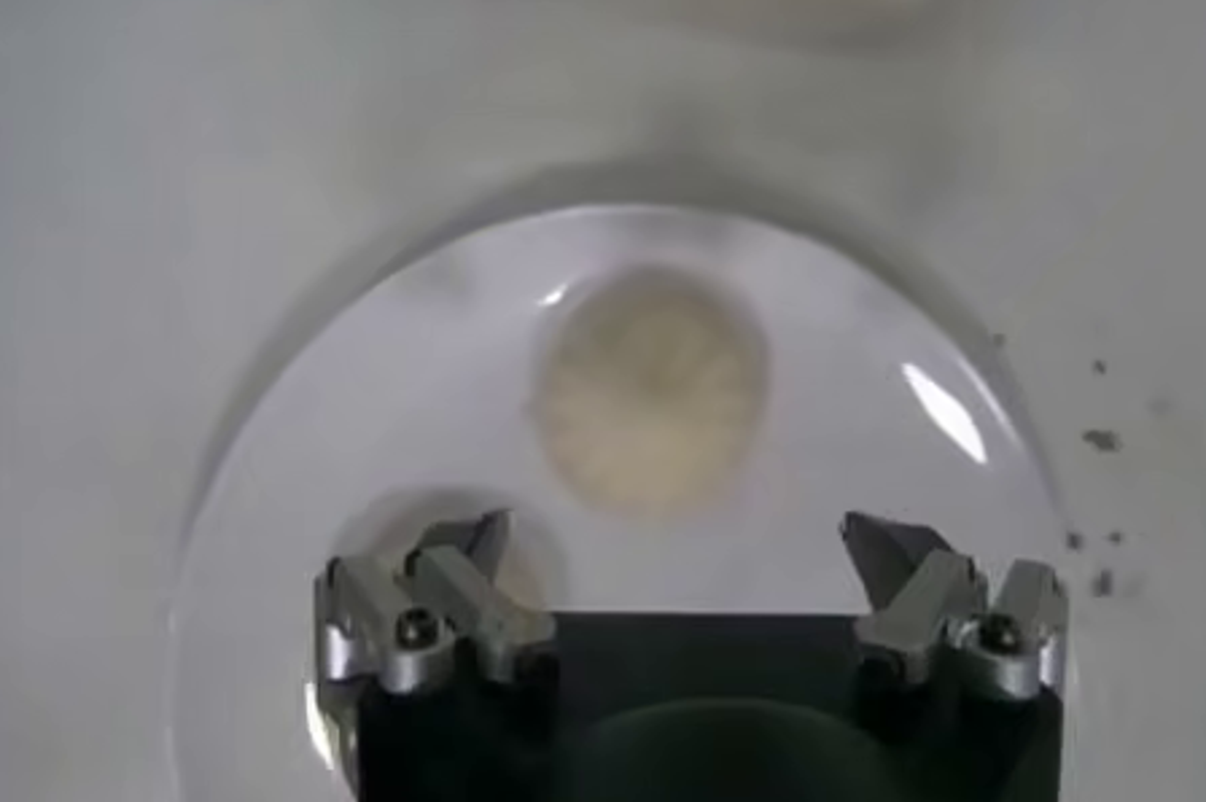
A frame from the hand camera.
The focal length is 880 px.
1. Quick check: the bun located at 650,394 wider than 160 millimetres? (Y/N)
N
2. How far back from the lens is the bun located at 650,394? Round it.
~31 centimetres
